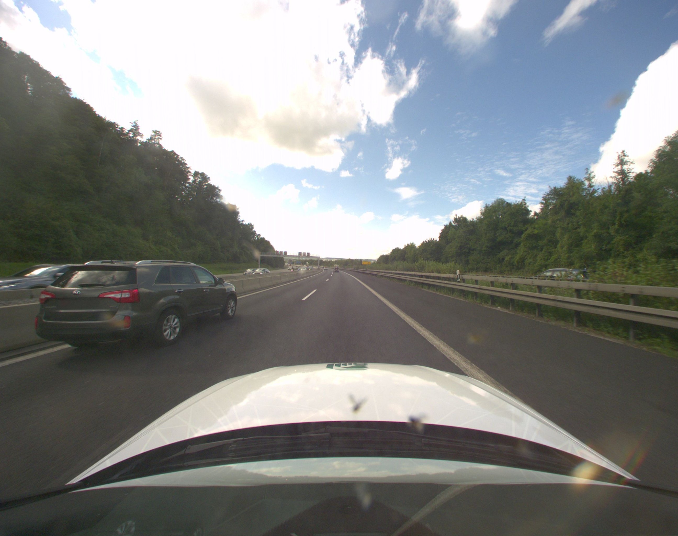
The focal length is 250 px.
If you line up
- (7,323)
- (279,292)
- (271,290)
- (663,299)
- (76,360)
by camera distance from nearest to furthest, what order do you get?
(7,323), (76,360), (663,299), (279,292), (271,290)

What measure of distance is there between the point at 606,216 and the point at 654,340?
30.8 meters

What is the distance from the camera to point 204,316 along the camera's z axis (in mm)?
6357

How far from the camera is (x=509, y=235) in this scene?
41328mm

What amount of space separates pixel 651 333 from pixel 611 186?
107ft

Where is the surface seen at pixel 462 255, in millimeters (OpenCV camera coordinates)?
(25604, -2306, 54798)

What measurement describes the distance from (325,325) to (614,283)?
737cm

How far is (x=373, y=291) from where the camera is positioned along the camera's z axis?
16.0 meters

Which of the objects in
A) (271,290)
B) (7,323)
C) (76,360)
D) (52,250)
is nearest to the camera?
(7,323)

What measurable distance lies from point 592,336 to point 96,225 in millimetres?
64847

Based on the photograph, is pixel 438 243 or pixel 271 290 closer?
pixel 271 290

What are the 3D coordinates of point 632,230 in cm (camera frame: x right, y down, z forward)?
(2726, -333, 2397)

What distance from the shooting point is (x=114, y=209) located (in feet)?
192

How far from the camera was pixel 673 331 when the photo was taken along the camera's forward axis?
509 centimetres

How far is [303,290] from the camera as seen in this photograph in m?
17.7

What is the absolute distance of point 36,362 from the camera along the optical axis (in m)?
3.00

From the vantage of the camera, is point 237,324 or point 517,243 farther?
point 517,243

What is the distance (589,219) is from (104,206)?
8442 centimetres

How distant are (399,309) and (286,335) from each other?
15.4 ft

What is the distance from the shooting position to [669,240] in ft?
68.6

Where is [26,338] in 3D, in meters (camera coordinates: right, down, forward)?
(-3.45, 0.78, 2.76)

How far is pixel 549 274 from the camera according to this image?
10.7 meters

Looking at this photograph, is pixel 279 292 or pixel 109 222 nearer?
pixel 279 292
